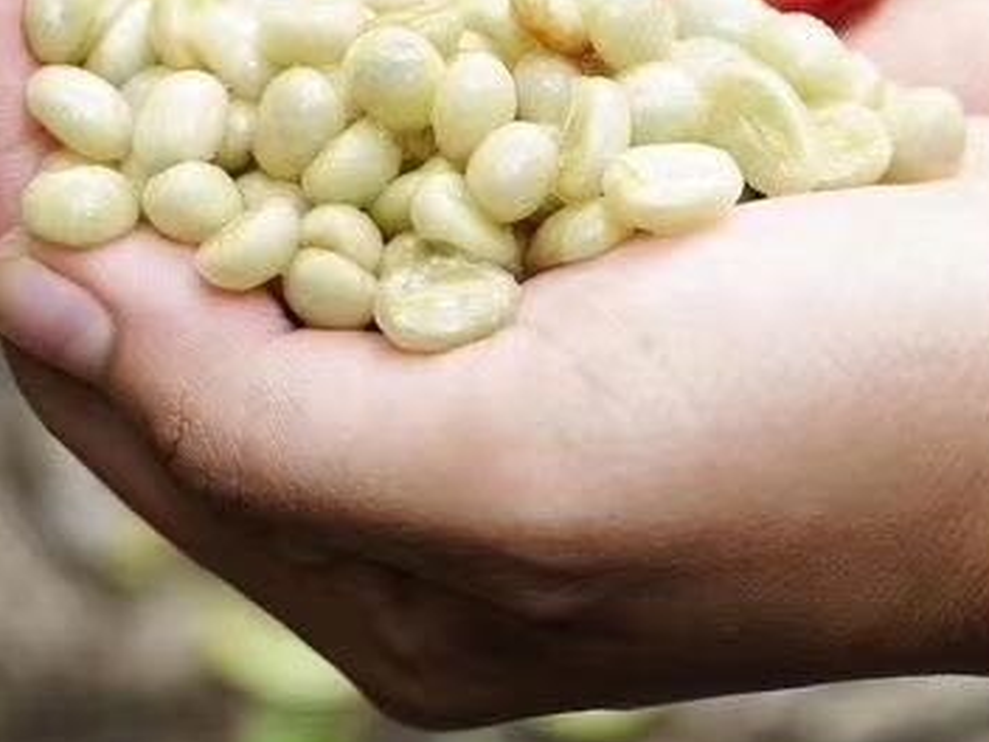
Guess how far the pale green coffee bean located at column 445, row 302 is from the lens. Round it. 32 centimeters or so.
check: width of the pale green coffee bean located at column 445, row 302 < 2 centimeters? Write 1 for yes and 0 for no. 1
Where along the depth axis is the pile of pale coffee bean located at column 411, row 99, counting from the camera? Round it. That's 34 centimeters.
